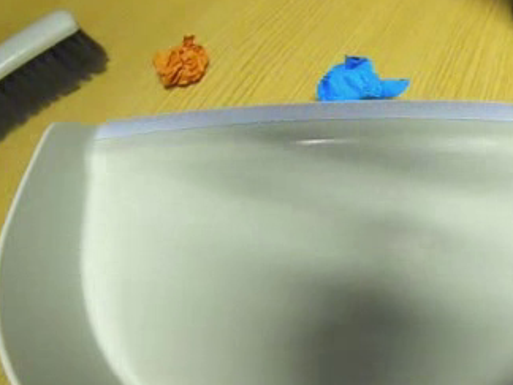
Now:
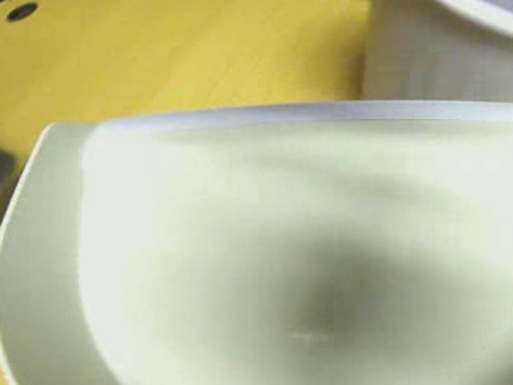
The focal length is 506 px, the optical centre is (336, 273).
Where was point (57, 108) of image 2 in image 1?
out of view
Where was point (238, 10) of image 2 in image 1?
out of view
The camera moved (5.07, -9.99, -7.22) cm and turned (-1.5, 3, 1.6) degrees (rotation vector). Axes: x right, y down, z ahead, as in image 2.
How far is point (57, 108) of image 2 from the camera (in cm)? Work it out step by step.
Match in image 1: out of view, so can't triangulate
Depth by eye ≈ 41.2 cm
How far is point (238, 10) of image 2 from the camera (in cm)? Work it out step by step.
Match in image 1: out of view, so can't triangulate
Depth by eye ≈ 47.0 cm
